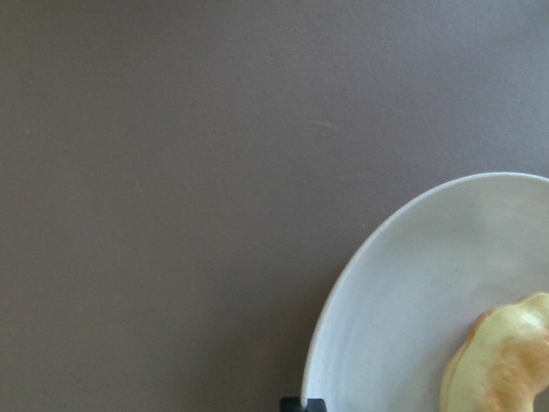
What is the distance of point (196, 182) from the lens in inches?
6.78

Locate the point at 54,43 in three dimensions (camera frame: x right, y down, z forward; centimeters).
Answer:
(-9.3, -6.9, 16.7)

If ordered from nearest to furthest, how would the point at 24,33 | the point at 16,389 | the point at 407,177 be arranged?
the point at 16,389, the point at 24,33, the point at 407,177

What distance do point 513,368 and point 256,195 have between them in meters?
0.129

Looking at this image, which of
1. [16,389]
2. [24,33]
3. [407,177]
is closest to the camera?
[16,389]

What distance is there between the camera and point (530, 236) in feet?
0.621

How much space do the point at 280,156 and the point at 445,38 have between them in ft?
0.398

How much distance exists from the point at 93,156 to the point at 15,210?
1.40 inches

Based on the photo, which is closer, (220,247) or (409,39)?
(220,247)

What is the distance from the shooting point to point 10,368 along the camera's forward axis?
0.472 ft

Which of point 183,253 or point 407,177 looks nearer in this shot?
point 183,253

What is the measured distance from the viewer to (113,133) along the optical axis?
16.7 cm

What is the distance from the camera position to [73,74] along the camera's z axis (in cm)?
16.7

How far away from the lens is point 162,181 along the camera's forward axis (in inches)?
6.63

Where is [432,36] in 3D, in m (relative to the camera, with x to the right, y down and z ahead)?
(0.086, -0.094, 0.218)

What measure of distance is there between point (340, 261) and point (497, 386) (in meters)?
0.080

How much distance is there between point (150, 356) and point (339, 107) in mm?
140

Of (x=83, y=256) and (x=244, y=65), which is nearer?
(x=83, y=256)

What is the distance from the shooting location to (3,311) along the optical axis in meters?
0.146

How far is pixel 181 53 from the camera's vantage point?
7.09 inches

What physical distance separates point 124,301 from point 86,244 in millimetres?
27

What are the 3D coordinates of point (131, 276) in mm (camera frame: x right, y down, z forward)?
(-57, 27, 159)

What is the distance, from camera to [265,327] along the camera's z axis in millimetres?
169
